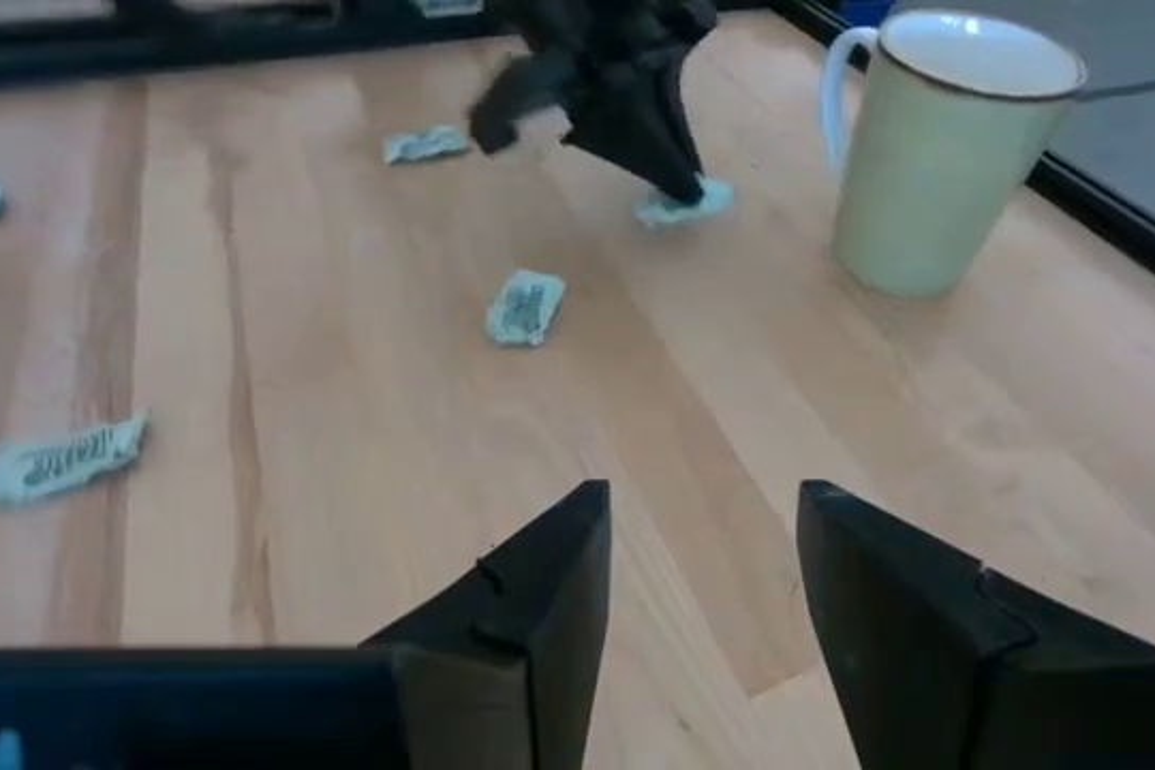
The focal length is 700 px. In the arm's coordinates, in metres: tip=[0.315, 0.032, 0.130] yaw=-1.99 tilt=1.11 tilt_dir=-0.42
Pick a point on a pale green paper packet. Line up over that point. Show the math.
Pale green paper packet: pixel (35, 471)
Going straight down, the gripper lands at: (660, 763)
Error right in the image: about -0.242 m
Error up in the image: about 0.098 m
Image right, in the arm's axes = (cos(yaw), sin(yaw)) = (cos(-1.99), sin(-1.99)) = (-0.407, -0.913)
Image up, in the arm's axes = (-sin(yaw), cos(yaw)) = (0.913, -0.407)
Move = error right * image right + error up * image up = -0.242 * (-0.407, -0.913) + 0.098 * (0.913, -0.407) = (0.188, 0.181) m
Target = tip + move = (0.315, 0.032) + (0.188, 0.181) = (0.503, 0.213) m
Distance to move = sqrt(0.188^2 + 0.181^2) = 0.261 m
Lined up already (within 0.02 m)? 0.261 >= 0.02, so no
